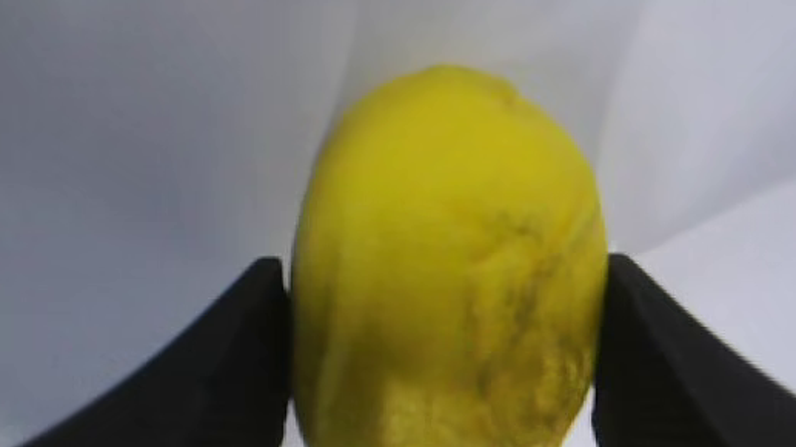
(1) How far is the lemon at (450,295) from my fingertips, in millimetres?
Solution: 25 millimetres away.
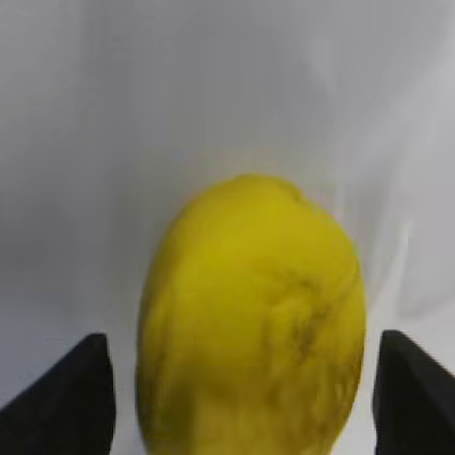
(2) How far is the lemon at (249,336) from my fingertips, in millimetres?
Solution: 25 millimetres away.
